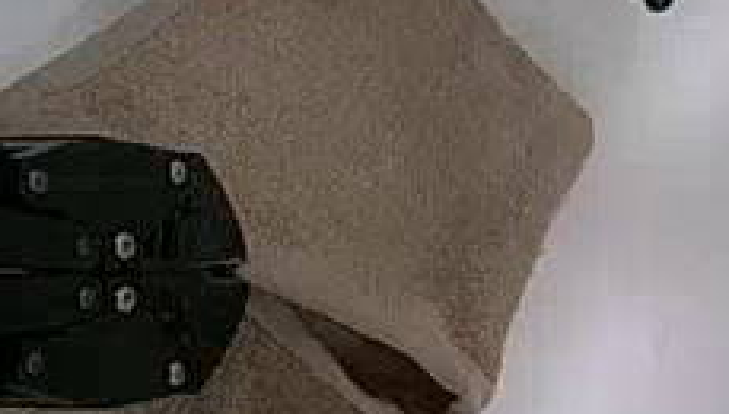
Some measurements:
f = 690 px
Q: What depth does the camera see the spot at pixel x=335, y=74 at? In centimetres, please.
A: 27.2
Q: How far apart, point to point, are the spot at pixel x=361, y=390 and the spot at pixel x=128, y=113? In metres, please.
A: 0.115
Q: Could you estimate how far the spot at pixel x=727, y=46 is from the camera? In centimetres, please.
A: 44.8
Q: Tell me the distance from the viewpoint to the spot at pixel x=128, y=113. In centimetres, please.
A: 23.1
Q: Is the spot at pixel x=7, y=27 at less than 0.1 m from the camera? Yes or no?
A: no
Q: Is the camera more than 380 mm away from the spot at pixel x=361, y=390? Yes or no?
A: no
